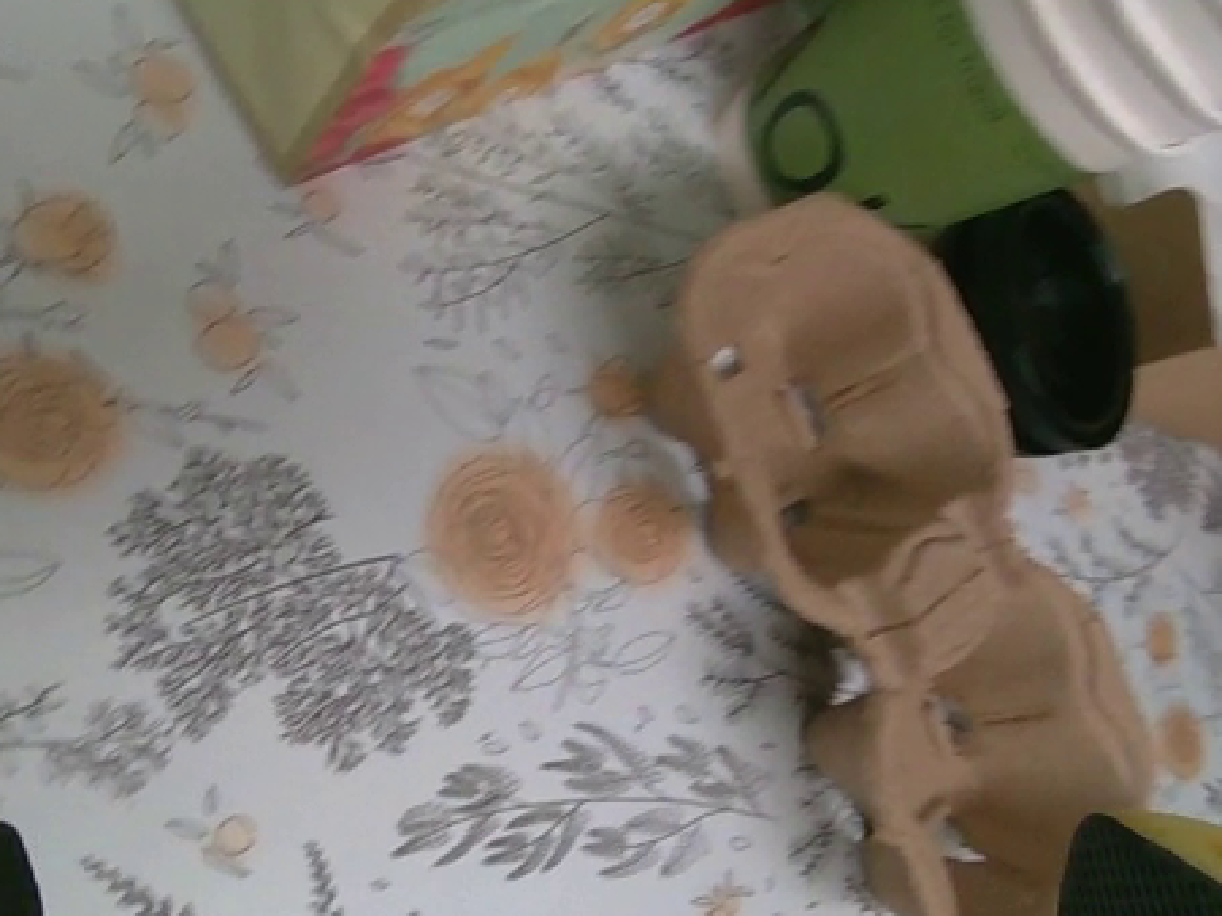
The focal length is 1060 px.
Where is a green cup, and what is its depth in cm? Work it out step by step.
Position in the image: (887, 112)
Edge pixels: (831, 6), (942, 227)
Size in the image = sqrt((942 - 831)^2 + (227 - 6)^2) = 247 px
Physical size: about 6.6 cm
Depth = focal length * physical size / size in the image = 1060 * 6.6 / 247 = 28.3 cm
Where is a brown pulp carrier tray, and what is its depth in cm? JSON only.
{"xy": [827, 383], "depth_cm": 31.1}
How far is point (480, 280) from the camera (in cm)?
26.8
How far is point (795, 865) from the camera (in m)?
0.284
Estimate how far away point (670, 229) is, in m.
0.307
